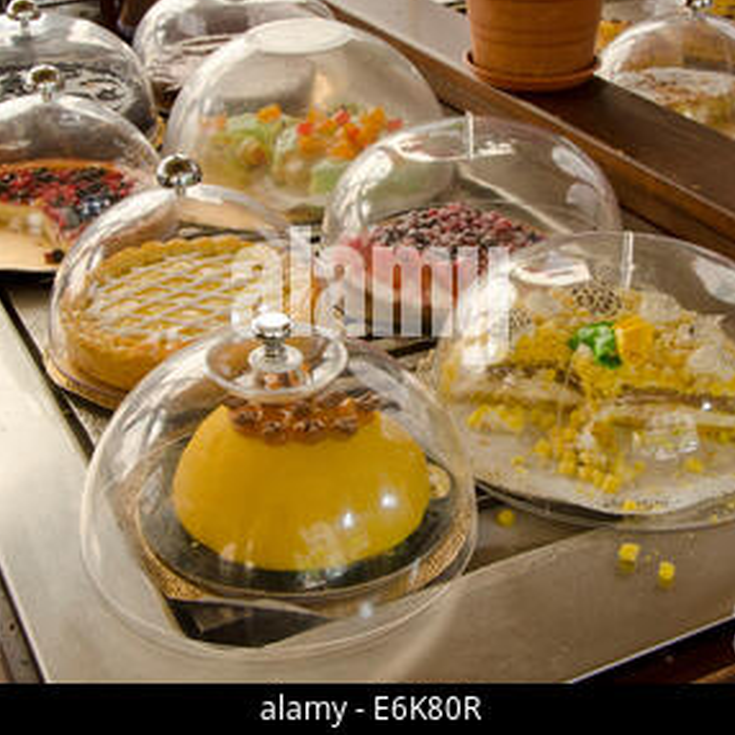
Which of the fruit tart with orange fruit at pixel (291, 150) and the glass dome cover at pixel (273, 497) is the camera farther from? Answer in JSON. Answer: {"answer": "fruit tart with orange fruit"}
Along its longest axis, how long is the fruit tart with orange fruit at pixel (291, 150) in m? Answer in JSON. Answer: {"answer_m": 0.24}
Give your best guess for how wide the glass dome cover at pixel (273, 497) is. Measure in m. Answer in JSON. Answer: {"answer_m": 0.28}
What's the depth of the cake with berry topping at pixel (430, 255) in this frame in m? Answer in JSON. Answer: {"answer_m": 1.81}
